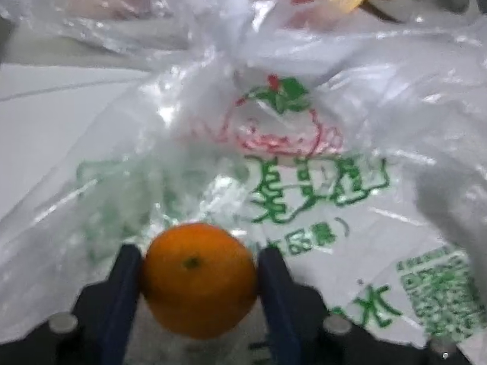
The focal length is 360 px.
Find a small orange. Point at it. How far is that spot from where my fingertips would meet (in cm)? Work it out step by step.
Where the fingertips would meet: at (195, 260), depth: about 13.1 cm
Small orange: at (198, 274), depth: about 10.6 cm
Forward = object depth - fingertip depth = 10.6 - 13.1 = -2.5 cm
Right of the fingertips: about 0.1 cm
Down from the fingertips: about -0.2 cm
Total distance = sqrt(forward^2 + right^2 + down^2) = sqrt((-2.5)^2 + 0.1^2 + (-0.2)^2) = 2.5 cm
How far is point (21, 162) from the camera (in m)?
0.197
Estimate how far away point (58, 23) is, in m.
0.226
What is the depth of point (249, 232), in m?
0.160
